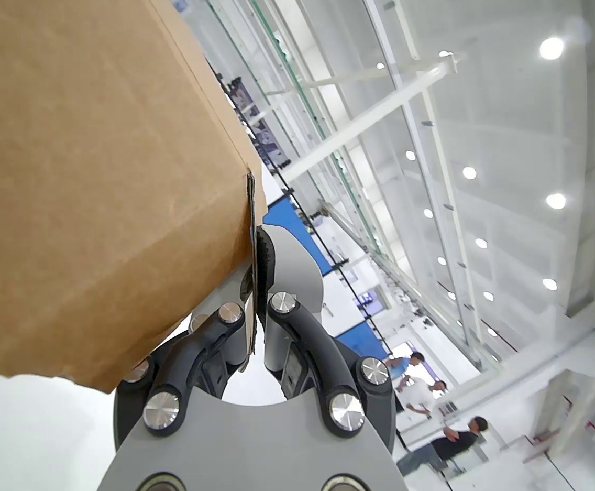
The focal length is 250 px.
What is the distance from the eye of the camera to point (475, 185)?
14.484 feet

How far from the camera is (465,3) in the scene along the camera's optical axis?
279.2 cm

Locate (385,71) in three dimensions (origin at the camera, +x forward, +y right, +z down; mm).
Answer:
(3949, 1339, -2712)

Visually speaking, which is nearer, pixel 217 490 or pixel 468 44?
pixel 217 490

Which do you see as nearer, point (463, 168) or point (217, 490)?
point (217, 490)

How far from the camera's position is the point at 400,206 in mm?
6292

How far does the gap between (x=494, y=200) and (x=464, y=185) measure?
21.00 inches

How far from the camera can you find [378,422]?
2.52 inches

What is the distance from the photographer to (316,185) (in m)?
6.169

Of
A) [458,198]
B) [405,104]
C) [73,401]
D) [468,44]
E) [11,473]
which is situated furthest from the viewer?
[458,198]

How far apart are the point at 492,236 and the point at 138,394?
5.902 metres

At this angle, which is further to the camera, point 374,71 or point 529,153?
point 374,71

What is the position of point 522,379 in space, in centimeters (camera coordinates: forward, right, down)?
(456.3, 391.2, 233.7)

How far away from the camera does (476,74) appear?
324.1cm

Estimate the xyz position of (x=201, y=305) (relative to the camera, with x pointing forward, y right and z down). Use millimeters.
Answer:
(101, -41, 25)

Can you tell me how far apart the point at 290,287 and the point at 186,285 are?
4.1 cm

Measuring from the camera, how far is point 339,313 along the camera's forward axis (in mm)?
4259

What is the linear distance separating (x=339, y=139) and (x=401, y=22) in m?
1.839

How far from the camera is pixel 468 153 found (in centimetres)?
412.3

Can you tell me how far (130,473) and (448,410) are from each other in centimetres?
667.0

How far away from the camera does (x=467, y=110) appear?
3.657 meters

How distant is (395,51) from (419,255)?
477.3 centimetres

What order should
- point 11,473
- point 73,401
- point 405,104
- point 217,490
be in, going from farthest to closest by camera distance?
point 405,104 → point 73,401 → point 11,473 → point 217,490
